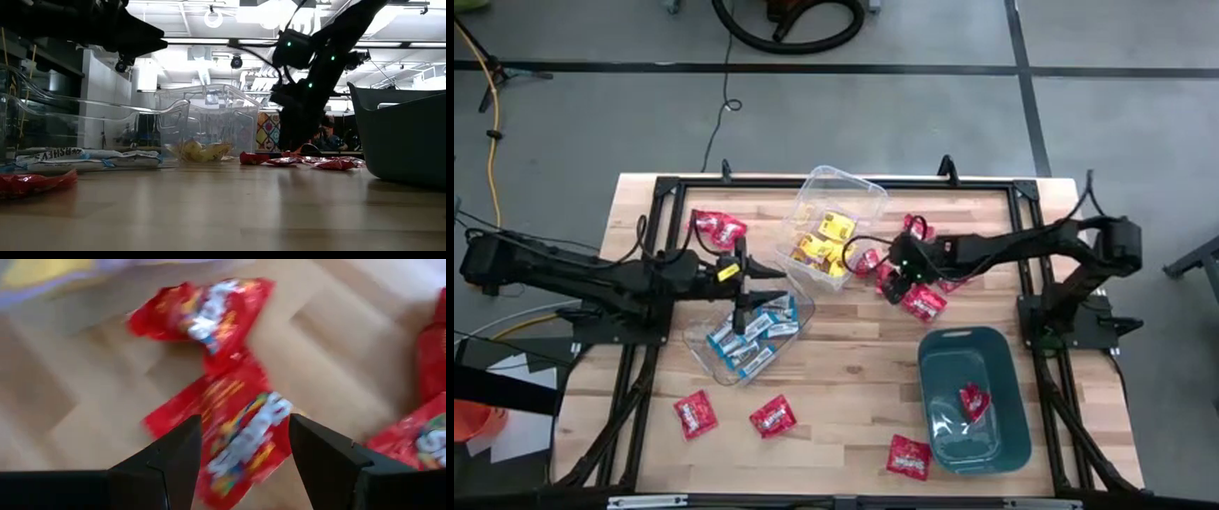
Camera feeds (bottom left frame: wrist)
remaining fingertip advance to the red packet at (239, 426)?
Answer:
around 1.2 cm
